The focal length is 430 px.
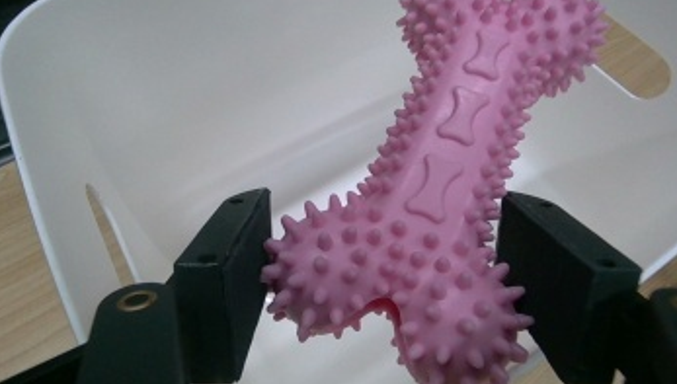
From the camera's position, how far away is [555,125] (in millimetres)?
267

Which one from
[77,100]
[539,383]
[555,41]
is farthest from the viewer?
[539,383]

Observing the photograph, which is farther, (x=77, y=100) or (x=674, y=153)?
(x=674, y=153)

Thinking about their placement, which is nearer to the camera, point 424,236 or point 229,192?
point 424,236

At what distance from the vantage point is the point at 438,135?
8.3cm

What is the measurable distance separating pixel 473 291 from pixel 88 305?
9.0 centimetres

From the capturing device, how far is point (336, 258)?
77 millimetres

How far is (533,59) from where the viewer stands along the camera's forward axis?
0.09 metres

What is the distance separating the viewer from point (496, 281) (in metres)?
0.08

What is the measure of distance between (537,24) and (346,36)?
0.524 feet

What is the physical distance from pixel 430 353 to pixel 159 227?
192 mm

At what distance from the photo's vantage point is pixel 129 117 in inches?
7.55

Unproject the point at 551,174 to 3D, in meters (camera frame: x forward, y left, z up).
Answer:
(0.278, -0.141, 0.012)

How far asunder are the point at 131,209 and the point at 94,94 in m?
0.06

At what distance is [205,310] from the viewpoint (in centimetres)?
6.8

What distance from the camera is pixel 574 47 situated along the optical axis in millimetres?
96

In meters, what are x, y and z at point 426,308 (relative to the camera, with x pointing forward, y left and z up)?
(0.072, -0.015, -0.020)
